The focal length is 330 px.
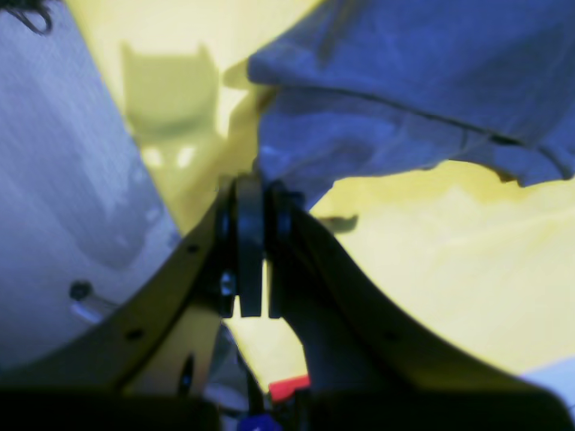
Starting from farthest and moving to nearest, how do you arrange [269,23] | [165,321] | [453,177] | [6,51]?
[6,51], [453,177], [269,23], [165,321]

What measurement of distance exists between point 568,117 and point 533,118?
2.0cm

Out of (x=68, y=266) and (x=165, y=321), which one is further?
(x=68, y=266)

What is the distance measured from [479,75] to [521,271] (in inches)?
6.55

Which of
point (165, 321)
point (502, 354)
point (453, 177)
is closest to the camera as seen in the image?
point (165, 321)

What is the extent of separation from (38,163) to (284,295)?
3.296 ft

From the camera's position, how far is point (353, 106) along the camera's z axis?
0.138m

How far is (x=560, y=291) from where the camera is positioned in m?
0.270

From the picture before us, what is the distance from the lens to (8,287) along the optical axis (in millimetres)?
1033

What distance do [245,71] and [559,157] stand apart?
17.1cm

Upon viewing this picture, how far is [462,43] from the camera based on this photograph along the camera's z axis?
0.450ft

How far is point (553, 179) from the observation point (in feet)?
0.650

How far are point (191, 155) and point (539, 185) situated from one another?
19.8cm

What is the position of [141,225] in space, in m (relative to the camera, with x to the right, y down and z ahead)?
(-0.457, 0.031, 0.983)

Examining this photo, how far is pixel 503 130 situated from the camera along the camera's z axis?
0.519 ft

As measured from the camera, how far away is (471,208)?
0.205 meters

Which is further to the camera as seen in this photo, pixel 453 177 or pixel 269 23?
pixel 453 177

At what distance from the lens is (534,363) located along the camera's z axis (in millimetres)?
339

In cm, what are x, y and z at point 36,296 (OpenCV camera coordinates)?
(-88.3, 28.4, 107.3)

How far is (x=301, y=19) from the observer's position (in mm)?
131

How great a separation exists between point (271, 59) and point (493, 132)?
107mm

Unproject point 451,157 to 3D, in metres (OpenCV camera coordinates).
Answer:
(0.082, -0.030, 0.174)

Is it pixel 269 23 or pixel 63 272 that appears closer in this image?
pixel 269 23
